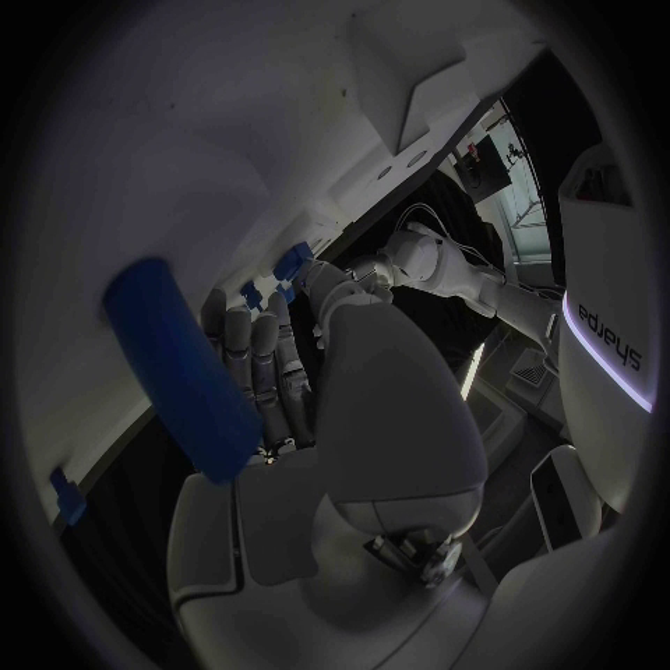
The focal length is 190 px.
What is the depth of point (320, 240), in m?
0.172
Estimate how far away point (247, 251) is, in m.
0.100
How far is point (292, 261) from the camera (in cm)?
12.7
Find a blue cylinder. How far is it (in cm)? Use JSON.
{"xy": [191, 391], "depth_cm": 3.0}
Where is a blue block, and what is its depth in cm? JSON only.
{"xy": [292, 261], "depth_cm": 12.7}
